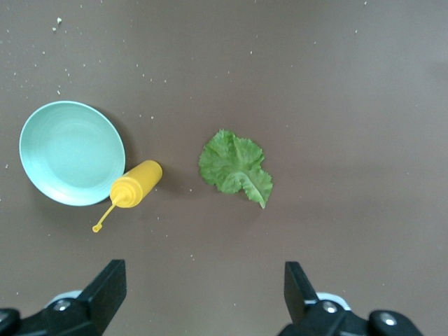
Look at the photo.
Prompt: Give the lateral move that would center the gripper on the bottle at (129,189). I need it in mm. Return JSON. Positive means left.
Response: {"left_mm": 124}

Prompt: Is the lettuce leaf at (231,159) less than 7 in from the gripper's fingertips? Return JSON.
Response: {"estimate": false}

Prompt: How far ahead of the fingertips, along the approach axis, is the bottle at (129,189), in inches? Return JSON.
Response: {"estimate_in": 8.8}

